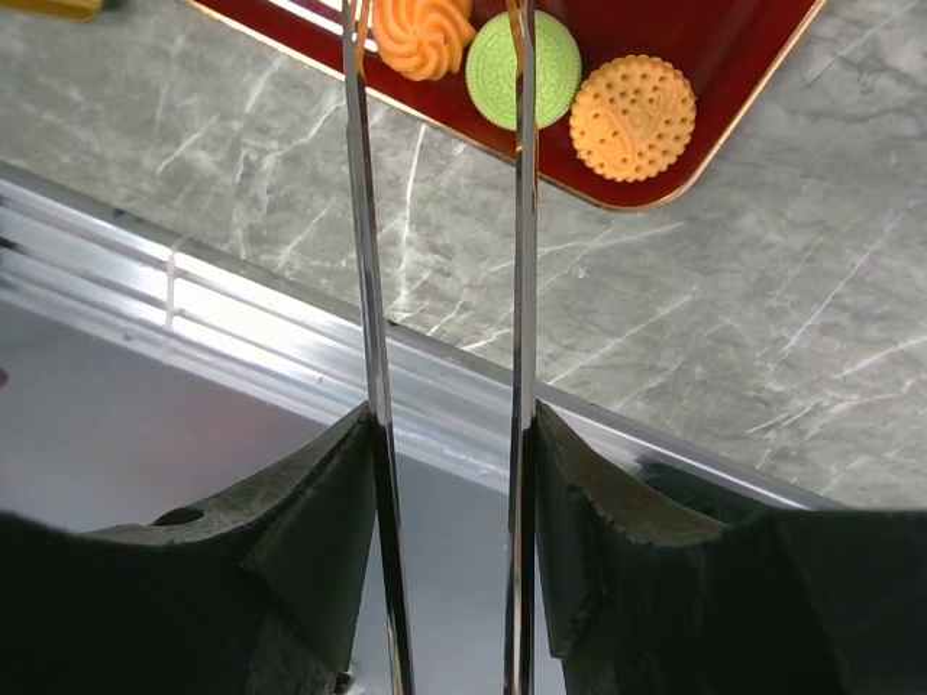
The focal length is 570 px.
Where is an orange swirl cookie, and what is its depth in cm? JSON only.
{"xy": [423, 36], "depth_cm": 21.4}
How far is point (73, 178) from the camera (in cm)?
29.4
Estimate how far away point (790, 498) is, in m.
0.354
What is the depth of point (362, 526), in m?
0.123
